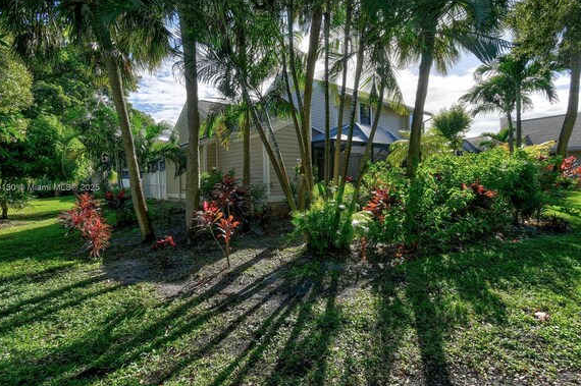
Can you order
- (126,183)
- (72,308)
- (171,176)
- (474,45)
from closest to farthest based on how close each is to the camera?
1. (72,308)
2. (474,45)
3. (171,176)
4. (126,183)

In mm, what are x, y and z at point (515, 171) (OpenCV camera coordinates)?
(4499, -432, 6003)

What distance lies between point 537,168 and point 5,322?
30.2ft

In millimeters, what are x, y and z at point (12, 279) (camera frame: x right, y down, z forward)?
(-4702, 1463, 5258)

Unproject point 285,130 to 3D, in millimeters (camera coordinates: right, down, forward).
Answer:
(-177, -2476, 12037)

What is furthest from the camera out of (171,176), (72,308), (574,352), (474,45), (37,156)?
(171,176)

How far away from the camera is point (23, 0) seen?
5635 millimetres

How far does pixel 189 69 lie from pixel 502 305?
21.9ft

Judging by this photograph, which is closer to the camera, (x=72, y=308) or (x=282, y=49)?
(x=72, y=308)

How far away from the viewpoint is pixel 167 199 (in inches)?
729

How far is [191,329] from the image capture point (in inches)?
130

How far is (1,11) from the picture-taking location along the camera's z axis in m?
5.83

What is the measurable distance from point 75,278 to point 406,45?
7.47 meters

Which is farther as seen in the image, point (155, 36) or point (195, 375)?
point (155, 36)

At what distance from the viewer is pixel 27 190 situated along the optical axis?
13.2 meters

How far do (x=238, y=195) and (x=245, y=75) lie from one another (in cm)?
351

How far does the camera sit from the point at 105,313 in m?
3.79

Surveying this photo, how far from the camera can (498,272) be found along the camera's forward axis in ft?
14.3

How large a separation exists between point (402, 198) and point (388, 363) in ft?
10.2

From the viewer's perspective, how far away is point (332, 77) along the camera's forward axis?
24.8 ft

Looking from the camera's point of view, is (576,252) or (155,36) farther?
(155,36)

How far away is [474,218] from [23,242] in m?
10.8

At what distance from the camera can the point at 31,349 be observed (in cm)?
304
